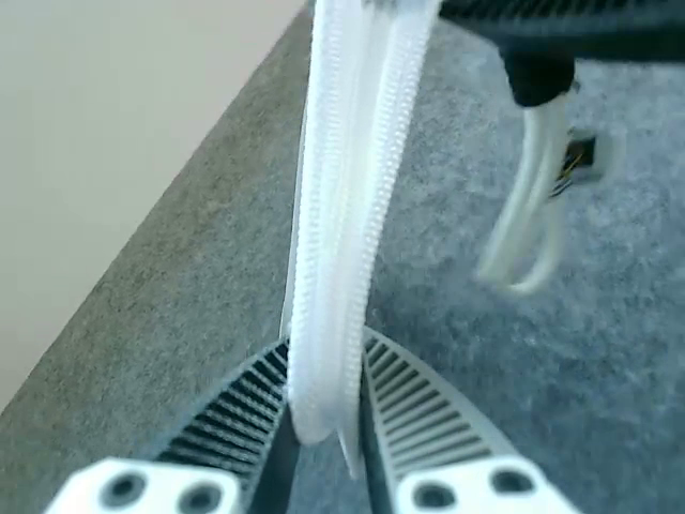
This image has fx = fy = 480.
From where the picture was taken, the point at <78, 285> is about 0.472 m away.
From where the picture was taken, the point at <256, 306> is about 0.330 m away.
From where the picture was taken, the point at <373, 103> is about 0.099 m away.
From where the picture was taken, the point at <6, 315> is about 0.444 m away.
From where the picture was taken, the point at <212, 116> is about 0.479 m away.
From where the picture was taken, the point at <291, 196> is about 0.364 m away.
